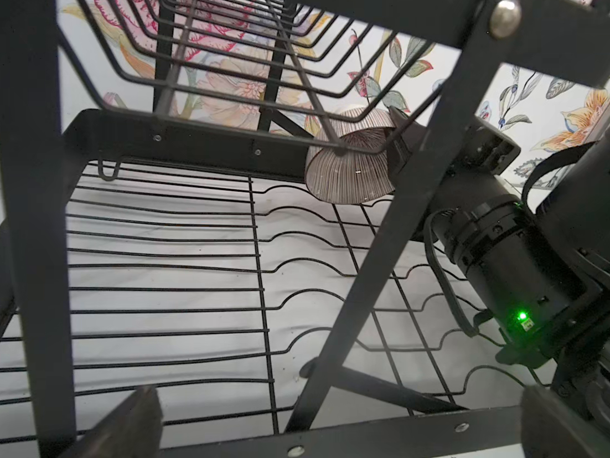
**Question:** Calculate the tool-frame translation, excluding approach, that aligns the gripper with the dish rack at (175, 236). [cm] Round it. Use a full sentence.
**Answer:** It's 14 cm left and 8 cm down in the gripper's frame.

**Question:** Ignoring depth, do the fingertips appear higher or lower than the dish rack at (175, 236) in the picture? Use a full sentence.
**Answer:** In the picture, the fingertips appear lower than the dish rack at (175, 236).

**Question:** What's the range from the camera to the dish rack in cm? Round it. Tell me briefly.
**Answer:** 32 cm, roughly.

